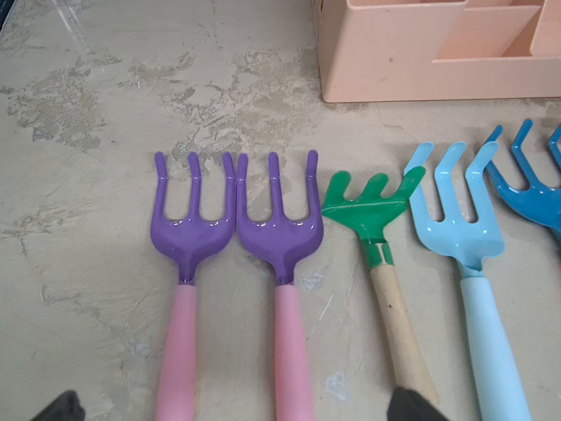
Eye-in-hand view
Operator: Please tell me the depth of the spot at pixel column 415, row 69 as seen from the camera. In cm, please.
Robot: About 29.5 cm
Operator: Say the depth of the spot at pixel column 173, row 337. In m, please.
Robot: About 0.208 m
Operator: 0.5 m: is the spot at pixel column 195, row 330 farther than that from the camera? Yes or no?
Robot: No
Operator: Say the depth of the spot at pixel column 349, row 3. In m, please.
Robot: About 0.243 m
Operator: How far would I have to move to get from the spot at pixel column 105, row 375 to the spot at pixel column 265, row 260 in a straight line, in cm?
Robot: About 14.3 cm
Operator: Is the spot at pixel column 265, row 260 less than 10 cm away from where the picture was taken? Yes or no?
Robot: No
